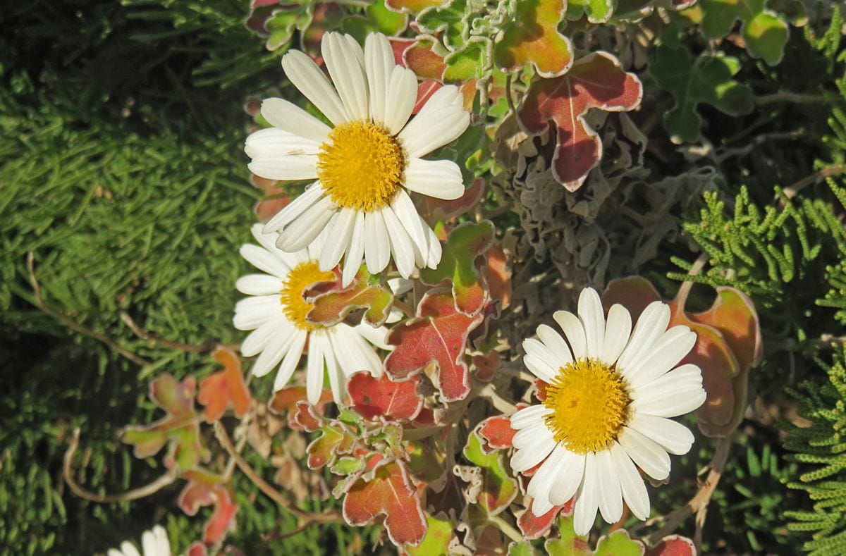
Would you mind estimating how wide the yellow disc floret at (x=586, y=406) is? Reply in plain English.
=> My estimate is 1.8cm.
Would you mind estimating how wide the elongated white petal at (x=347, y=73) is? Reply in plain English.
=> My estimate is 0.6cm.
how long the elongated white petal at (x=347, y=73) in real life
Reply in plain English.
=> Maybe 1.6cm.
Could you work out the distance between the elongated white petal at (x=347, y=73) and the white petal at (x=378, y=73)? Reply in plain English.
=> Approximately 0.6cm.
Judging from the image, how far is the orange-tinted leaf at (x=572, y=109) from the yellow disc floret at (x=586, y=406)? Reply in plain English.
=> I'd say 5.9cm.
